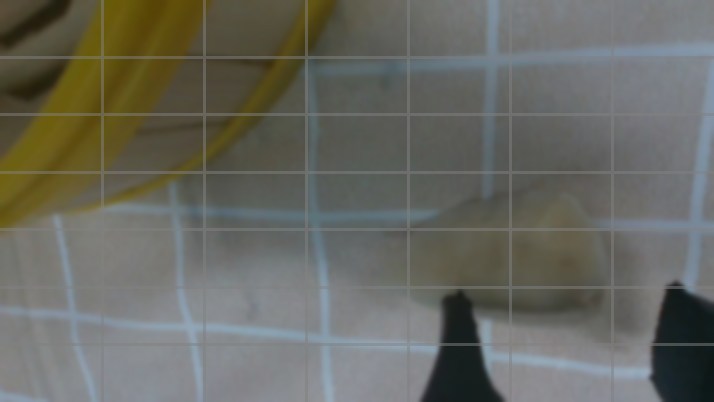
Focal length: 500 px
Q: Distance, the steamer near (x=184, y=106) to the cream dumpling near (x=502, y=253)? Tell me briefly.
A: Straight line: 0.084 m.
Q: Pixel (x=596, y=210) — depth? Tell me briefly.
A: Looks like 0.129 m.
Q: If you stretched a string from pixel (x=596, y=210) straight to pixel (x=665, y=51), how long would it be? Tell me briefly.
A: They're about 0.040 m apart.
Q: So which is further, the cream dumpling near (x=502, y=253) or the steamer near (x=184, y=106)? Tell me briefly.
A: I think the cream dumpling.
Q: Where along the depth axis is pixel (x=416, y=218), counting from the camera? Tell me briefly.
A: Maybe 0.142 m.
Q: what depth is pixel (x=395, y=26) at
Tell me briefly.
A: It's roughly 0.131 m from the lens.
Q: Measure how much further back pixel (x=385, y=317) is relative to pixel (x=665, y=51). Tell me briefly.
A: Roughly 0.035 m.
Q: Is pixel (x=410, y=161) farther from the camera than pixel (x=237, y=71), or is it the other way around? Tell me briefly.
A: Looks like pixel (x=410, y=161).
